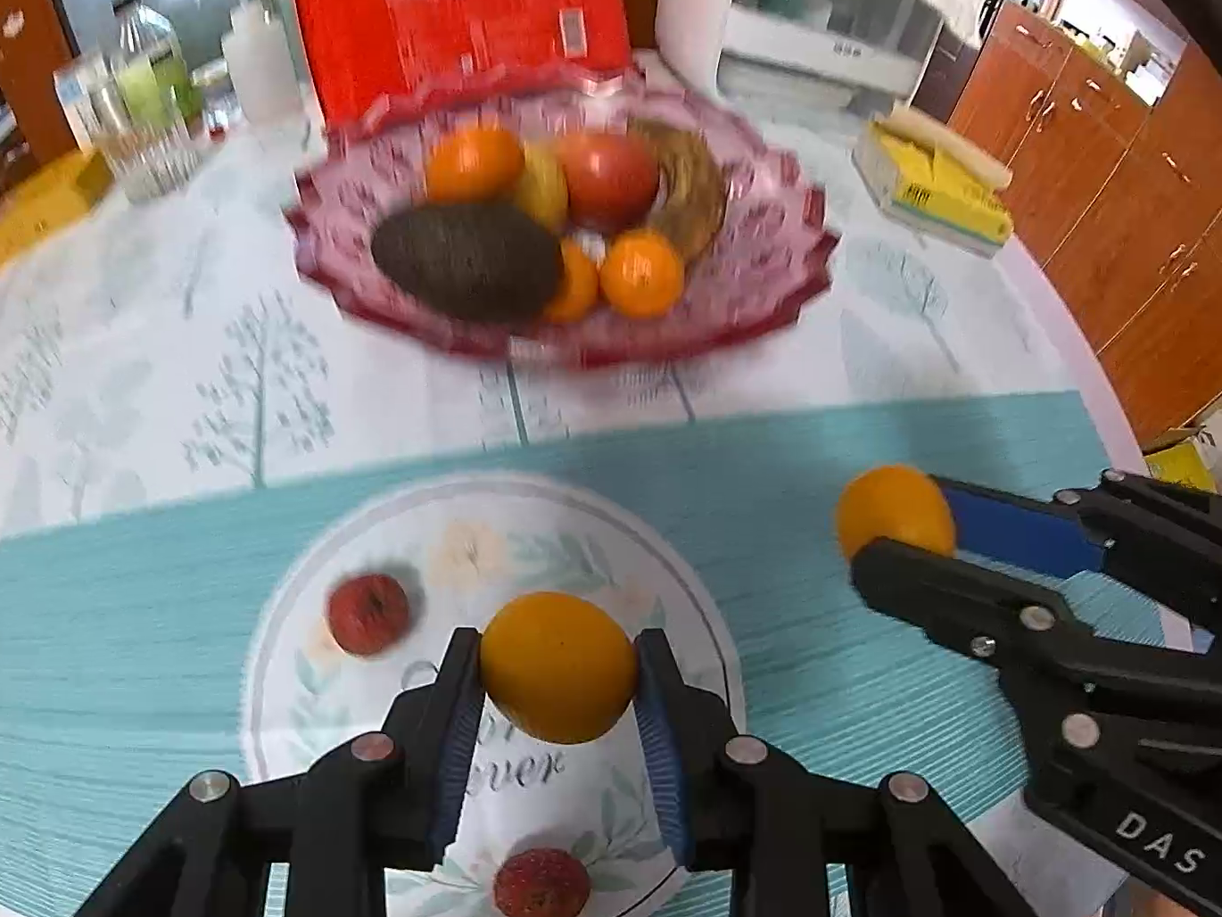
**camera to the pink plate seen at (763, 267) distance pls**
23.8cm

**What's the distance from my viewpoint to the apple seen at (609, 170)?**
24.8cm

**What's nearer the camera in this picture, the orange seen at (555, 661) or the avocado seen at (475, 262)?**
The orange

